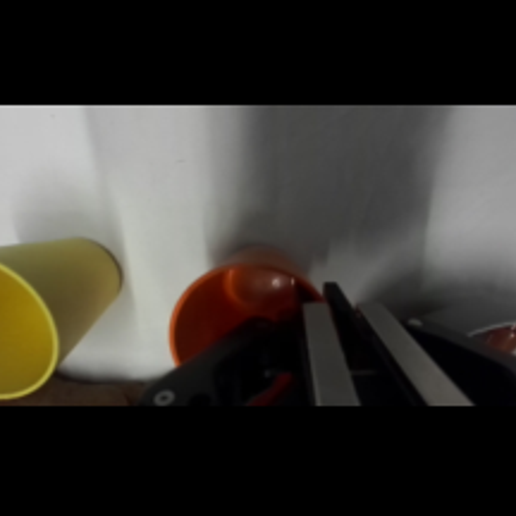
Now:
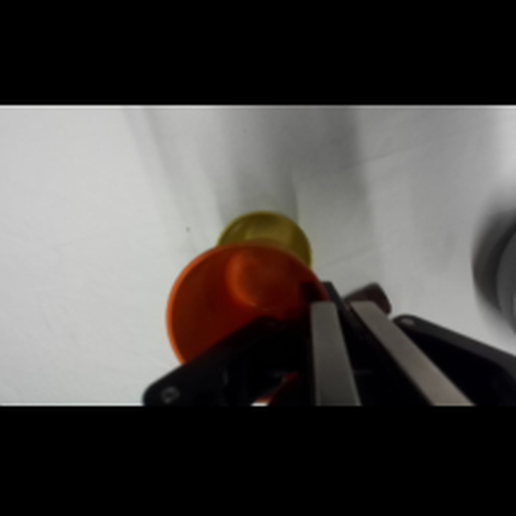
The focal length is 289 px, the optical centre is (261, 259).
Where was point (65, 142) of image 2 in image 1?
out of view
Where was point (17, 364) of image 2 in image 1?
out of view
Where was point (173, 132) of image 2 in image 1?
out of view
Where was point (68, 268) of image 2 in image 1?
out of view
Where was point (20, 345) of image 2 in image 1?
out of view
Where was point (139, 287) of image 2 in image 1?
out of view
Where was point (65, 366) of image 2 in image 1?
out of view
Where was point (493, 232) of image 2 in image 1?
hidden
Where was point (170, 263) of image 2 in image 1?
out of view
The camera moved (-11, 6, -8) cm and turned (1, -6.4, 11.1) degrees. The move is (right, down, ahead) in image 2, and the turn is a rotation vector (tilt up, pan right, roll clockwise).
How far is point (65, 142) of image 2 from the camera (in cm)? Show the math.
In image 1: out of view, so can't triangulate
Depth ≈ 30.0 cm
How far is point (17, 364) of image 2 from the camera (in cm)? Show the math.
In image 1: out of view, so can't triangulate
Depth ≈ 38.5 cm
